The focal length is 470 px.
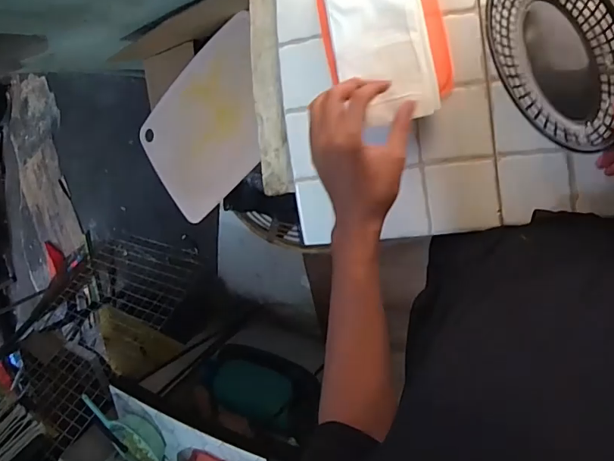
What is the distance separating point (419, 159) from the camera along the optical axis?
20.15 inches

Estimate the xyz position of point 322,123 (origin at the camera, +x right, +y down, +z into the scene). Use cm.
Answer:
(1.2, -9.9, 43.1)

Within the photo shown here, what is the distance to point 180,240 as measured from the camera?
1.920 metres

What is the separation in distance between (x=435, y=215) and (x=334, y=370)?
0.212 meters

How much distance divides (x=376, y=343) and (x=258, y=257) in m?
1.349

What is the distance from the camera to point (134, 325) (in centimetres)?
175.4

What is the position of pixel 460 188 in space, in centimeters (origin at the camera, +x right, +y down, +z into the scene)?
(17.1, -4.7, 49.9)

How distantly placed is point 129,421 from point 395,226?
3.365 feet

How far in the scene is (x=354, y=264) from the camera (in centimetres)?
44.1

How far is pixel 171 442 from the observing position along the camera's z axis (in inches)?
44.03

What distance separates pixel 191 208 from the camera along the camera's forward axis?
883 millimetres

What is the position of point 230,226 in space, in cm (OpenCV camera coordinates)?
(-30.2, -1.4, 179.6)

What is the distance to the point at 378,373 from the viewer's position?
44.0 centimetres

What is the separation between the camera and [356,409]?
0.424 meters

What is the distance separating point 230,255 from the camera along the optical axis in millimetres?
1821
